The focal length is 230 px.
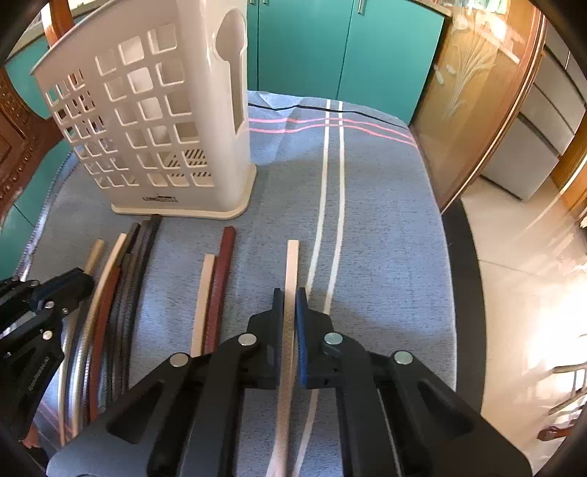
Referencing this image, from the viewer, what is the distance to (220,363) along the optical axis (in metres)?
0.065

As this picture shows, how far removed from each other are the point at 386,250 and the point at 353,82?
1120 millimetres

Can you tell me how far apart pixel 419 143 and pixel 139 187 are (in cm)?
116.8

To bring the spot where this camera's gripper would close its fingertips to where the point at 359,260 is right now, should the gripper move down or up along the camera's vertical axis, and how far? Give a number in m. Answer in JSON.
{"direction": "up", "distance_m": 0.023}

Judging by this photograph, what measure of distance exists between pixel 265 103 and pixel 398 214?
184 millimetres

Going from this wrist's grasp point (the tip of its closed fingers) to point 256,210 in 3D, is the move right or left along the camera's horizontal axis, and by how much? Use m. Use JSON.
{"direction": "left", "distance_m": 0.025}

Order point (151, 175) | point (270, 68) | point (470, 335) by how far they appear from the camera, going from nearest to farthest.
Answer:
point (151, 175), point (470, 335), point (270, 68)

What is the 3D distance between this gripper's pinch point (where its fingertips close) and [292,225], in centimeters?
5.0

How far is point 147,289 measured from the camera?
0.411 feet

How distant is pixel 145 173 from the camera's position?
12.2cm

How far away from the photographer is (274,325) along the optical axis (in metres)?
0.090

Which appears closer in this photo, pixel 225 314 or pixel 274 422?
pixel 274 422

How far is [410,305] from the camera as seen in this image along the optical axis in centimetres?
11.7

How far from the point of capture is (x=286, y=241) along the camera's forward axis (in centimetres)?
14.5

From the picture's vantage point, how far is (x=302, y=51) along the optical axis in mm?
802

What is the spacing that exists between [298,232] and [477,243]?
3.136 feet

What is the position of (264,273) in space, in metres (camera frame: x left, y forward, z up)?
(0.016, 0.134, -0.021)

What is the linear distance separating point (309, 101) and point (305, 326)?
0.752 ft

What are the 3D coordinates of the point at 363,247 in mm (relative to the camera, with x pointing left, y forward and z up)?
(-47, 139, -6)

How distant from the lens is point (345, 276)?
0.131 m

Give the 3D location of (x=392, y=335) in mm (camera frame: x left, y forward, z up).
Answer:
(-57, 110, -55)

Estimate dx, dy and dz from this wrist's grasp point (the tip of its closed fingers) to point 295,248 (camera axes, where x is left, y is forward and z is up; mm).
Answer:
(-2, 11, 30)

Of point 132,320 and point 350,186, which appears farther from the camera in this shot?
point 350,186

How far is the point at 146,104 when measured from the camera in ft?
0.270

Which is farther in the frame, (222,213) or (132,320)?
(222,213)

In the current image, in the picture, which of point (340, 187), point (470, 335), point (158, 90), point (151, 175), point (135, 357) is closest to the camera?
point (158, 90)

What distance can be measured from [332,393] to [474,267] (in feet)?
2.867
